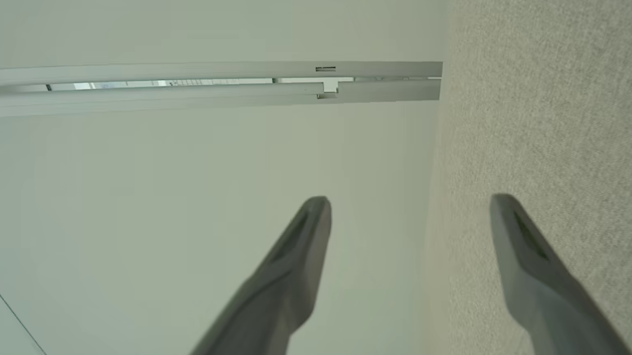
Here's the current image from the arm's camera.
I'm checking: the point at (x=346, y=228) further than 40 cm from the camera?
Yes
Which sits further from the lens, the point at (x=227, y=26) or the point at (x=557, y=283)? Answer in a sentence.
My answer is the point at (x=227, y=26).
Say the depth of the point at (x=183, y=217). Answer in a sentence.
The depth is 88.9 cm.
